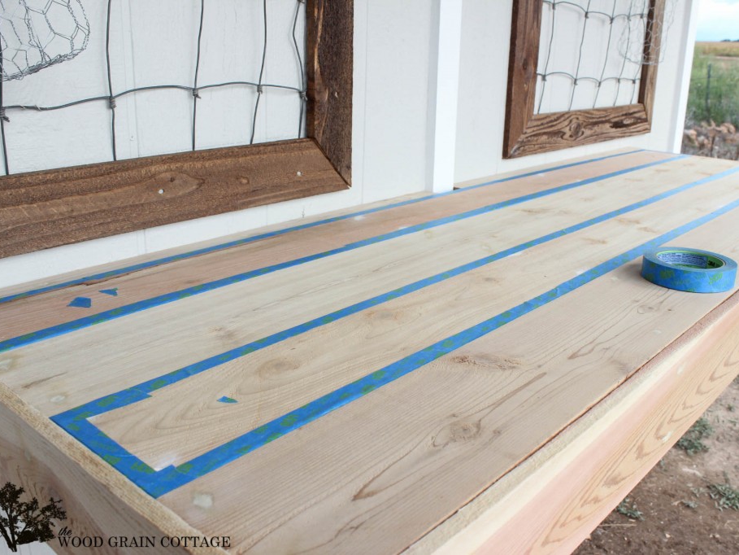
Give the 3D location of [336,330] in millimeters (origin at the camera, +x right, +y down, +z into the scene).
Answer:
(-42, 69, 925)

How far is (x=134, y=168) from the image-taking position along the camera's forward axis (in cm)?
117

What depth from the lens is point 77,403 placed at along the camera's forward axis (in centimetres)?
74

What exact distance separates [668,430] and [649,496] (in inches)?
47.7

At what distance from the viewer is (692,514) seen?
6.54ft

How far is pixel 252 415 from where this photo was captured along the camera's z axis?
717 millimetres

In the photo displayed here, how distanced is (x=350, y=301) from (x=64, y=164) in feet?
1.65

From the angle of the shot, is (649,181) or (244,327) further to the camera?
(649,181)

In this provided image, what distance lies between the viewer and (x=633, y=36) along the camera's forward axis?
2611 millimetres

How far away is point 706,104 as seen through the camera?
828 centimetres

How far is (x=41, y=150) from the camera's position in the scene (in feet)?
3.55

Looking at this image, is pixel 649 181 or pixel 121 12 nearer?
pixel 121 12

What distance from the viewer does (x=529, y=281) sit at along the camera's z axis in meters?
1.12

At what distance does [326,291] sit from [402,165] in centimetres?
74

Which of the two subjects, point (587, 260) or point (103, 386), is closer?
point (103, 386)

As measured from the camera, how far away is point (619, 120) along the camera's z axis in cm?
262

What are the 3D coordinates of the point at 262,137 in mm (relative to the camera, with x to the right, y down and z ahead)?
(-210, -273, 1393)

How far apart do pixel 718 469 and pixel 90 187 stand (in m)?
2.02

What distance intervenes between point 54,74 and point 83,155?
0.42ft

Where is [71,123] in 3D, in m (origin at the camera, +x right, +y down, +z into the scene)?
(-0.46, -0.24, 1.11)

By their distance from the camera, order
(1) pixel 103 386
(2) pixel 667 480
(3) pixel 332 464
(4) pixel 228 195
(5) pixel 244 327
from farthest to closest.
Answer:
(2) pixel 667 480
(4) pixel 228 195
(5) pixel 244 327
(1) pixel 103 386
(3) pixel 332 464

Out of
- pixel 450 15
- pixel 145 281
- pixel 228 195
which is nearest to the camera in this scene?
pixel 145 281

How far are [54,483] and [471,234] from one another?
2.97 ft
